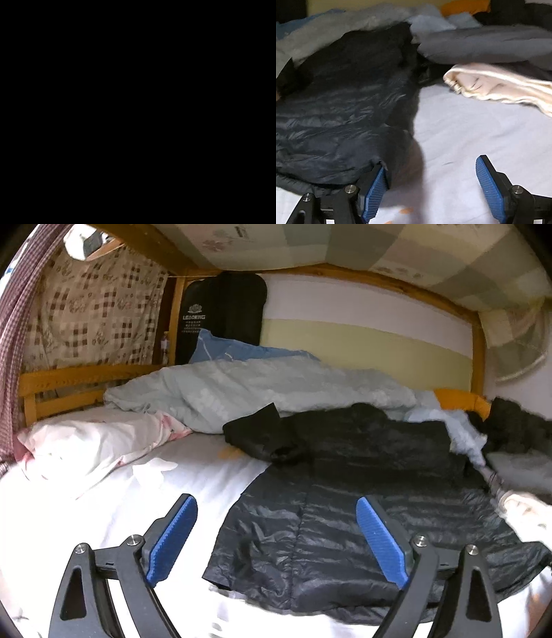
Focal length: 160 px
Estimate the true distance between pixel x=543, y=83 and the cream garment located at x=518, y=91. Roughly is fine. 2 inches.
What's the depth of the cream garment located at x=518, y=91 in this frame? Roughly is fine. 10 inches.
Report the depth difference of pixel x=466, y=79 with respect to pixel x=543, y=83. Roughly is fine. 4 inches.
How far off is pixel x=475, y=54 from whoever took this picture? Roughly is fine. 10 inches.
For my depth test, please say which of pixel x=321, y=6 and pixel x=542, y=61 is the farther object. Pixel x=321, y=6.
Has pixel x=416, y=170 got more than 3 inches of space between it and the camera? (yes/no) Yes.
